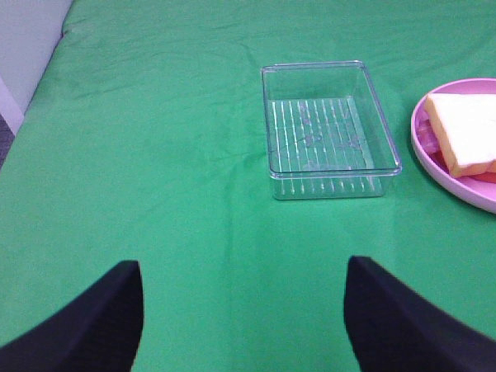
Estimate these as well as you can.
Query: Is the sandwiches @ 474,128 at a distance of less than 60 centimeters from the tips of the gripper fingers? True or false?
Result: True
